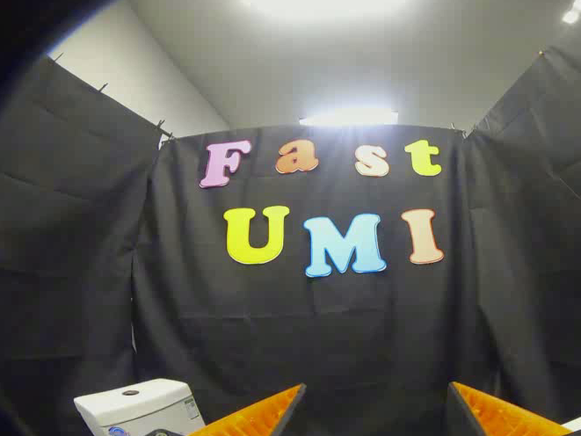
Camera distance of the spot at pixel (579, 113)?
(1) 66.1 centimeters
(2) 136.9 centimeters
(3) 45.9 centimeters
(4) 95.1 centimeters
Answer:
3
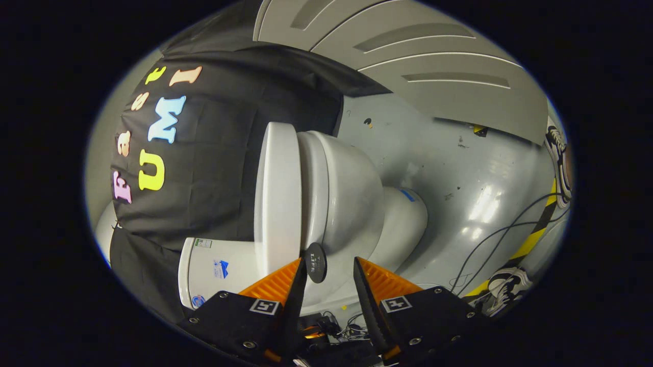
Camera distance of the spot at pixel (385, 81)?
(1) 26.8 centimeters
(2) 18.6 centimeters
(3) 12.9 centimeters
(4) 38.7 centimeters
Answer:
1
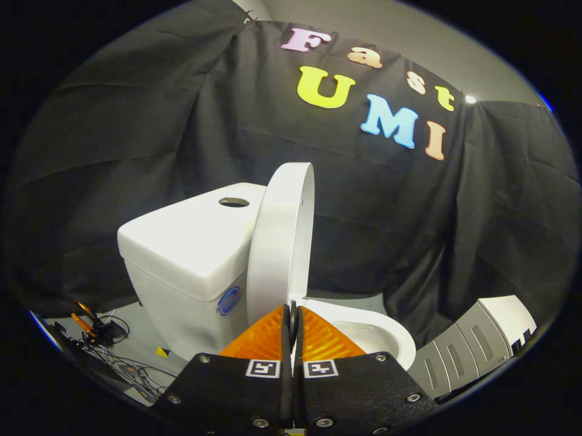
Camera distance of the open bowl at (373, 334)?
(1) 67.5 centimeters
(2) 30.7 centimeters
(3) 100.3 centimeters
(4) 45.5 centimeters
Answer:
4
